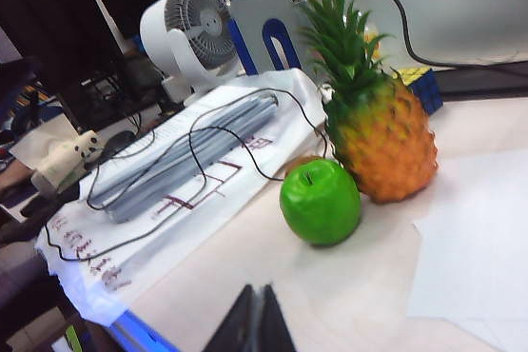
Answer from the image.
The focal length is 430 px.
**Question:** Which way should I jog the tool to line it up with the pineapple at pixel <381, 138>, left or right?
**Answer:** Right.

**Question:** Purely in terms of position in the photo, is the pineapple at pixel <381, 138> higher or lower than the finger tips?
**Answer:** Higher.

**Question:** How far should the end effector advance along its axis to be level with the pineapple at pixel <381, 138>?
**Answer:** 11.0 inches.

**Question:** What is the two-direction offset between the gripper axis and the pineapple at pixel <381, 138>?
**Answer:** Right 3.3 inches and down 5.7 inches.

